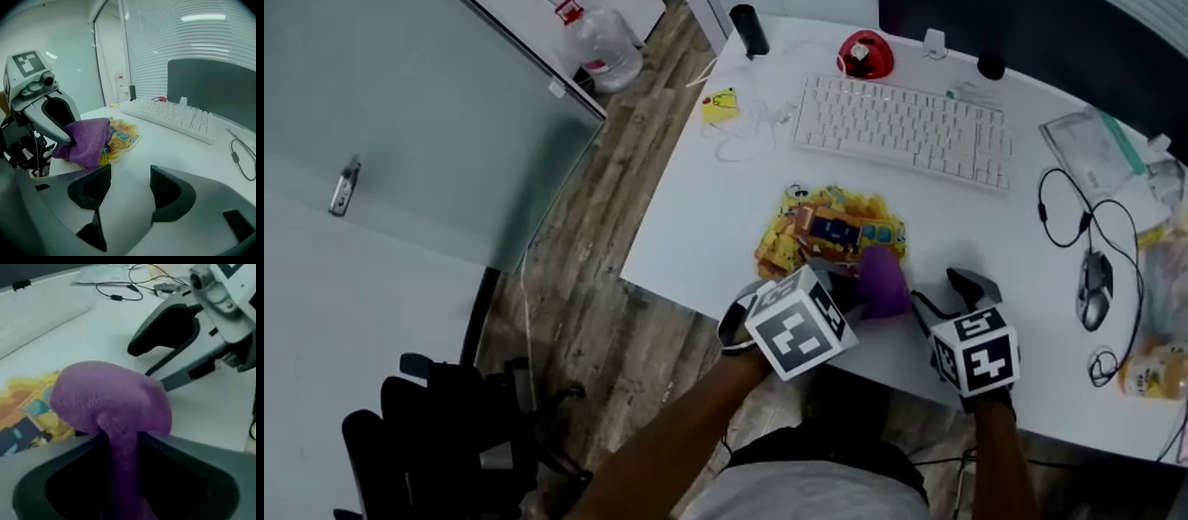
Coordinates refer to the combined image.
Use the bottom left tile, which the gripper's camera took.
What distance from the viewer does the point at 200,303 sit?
151 mm

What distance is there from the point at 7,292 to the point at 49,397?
38.5 centimetres

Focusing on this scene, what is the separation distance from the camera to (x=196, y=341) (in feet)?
0.47

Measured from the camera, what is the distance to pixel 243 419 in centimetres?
18.4

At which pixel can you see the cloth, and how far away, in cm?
(111, 405), 10.6 cm

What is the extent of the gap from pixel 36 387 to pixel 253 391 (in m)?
0.29

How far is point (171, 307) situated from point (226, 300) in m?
0.08

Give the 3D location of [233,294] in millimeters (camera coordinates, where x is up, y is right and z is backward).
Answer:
(65, 76, -93)

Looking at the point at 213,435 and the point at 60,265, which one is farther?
the point at 60,265

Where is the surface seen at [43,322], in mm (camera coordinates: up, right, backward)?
(106, -134, -229)

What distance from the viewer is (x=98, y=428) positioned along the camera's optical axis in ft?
0.36

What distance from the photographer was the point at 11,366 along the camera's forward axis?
195 millimetres

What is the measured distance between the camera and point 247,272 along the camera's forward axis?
82mm

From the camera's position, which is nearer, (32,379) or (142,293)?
(32,379)

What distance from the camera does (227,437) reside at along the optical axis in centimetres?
17.0

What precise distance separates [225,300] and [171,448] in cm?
12.6

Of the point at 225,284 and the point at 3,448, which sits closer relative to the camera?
the point at 225,284

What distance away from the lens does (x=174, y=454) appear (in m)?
0.08
